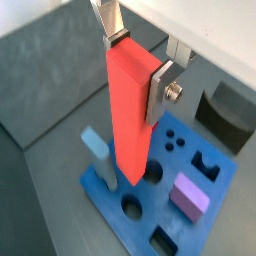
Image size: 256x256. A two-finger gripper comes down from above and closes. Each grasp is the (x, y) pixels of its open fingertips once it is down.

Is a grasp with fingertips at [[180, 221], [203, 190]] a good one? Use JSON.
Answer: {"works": true}

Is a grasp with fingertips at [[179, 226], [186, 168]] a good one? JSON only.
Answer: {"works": true}

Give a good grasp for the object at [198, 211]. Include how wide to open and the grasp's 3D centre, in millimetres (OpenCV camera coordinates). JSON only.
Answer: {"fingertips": [[167, 177], [208, 224]], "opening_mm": 83, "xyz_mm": [106, 91, 269]}

